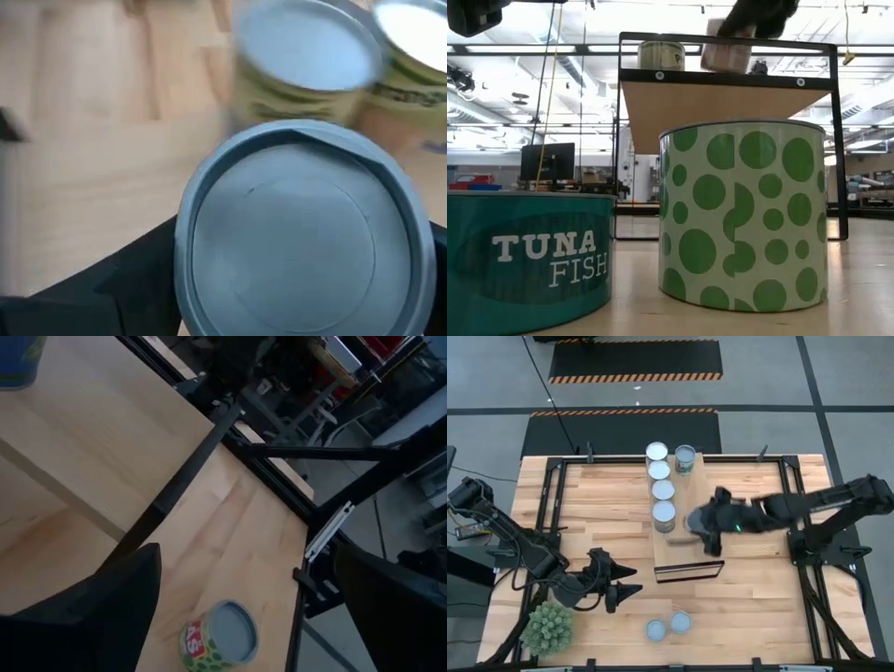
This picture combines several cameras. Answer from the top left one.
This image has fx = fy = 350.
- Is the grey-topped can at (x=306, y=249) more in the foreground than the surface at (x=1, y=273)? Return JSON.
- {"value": true}
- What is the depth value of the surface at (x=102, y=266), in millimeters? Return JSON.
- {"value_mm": 72}
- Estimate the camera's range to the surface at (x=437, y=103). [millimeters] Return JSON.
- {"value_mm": 160}
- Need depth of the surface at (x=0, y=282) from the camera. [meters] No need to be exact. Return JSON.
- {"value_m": 0.16}
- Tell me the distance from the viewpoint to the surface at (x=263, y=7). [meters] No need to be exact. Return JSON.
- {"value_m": 0.16}
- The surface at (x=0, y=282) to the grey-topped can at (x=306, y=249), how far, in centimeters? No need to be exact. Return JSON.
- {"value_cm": 14}
